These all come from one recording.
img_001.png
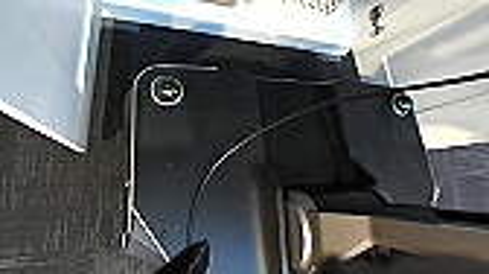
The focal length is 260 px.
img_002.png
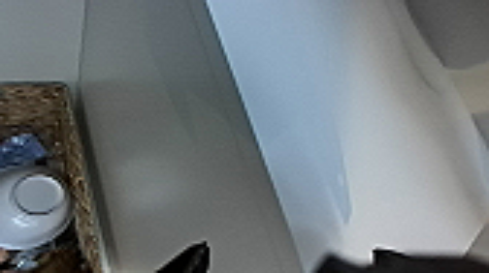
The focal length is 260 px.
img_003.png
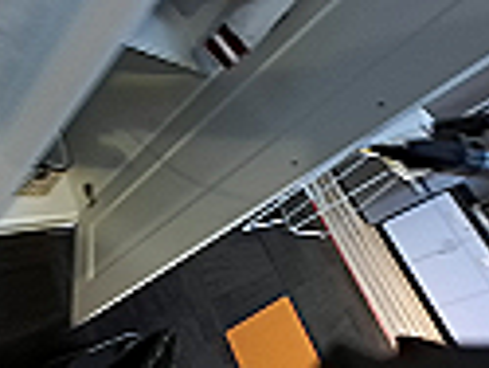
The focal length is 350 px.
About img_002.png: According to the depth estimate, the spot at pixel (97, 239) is 51.4 cm from the camera.
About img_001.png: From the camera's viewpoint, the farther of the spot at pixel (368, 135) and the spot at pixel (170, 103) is the spot at pixel (368, 135).
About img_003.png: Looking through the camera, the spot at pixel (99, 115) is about 108.6 cm away.
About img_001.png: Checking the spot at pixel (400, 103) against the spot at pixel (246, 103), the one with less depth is the spot at pixel (246, 103).
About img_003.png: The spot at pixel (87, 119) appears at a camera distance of 112.1 cm.
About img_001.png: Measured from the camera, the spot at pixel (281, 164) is 50.9 cm away.
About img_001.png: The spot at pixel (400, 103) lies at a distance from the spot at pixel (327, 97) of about 18.2 cm.
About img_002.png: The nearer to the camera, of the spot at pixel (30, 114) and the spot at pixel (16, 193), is the spot at pixel (16, 193).
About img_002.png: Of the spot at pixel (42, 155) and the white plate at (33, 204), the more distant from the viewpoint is the spot at pixel (42, 155).
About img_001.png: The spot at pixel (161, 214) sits 39.0 cm from the camera.
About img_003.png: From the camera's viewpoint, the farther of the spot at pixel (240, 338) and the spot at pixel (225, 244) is the spot at pixel (225, 244).
